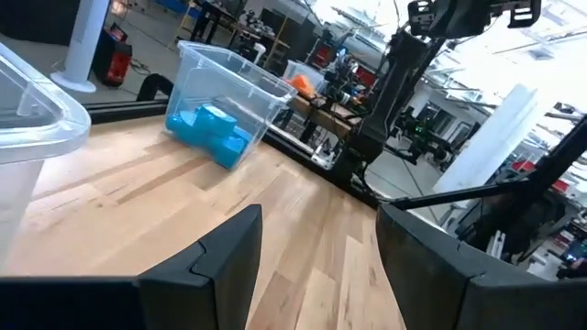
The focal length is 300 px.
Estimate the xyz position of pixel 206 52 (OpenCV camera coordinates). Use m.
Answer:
(-0.166, -0.215, 0.555)

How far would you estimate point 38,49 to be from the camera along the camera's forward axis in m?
2.565

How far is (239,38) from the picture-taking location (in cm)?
463.7

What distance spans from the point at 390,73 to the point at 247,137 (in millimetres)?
347

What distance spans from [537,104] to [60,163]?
17.129 ft

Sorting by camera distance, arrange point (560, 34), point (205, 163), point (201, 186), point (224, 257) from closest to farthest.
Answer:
point (224, 257), point (201, 186), point (205, 163), point (560, 34)

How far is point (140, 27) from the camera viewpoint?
4.661 metres

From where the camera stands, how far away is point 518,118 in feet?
13.401

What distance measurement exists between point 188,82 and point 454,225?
7.484 ft

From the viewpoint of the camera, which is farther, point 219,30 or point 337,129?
point 219,30

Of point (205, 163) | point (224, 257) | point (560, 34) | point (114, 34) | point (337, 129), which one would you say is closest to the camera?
point (224, 257)

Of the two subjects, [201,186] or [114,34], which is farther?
[114,34]

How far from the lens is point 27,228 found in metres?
0.239

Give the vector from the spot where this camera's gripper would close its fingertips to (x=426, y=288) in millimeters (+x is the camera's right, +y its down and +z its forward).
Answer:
(22, 11, -37)

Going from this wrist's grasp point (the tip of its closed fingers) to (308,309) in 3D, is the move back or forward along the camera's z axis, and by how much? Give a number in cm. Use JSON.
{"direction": "forward", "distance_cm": 21.4}

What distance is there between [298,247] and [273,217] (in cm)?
6.4

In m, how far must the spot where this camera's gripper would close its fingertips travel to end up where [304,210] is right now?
0.416

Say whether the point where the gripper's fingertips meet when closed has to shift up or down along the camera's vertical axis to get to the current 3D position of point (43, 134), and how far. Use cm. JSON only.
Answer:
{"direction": "up", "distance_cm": 3.2}

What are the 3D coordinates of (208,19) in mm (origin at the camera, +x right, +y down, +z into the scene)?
(-1356, -2311, 4612)

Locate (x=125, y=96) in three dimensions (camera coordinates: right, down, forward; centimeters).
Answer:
(-152.3, -63.4, 263.8)

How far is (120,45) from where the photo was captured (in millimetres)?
2575

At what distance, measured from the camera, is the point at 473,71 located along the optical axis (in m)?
4.518

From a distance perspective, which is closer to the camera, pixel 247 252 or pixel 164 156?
pixel 247 252

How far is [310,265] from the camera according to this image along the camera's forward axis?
15.55 inches

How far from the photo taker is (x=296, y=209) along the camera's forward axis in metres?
0.511

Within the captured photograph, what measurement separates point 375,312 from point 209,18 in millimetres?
5137

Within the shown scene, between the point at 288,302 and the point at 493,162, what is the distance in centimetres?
482.9
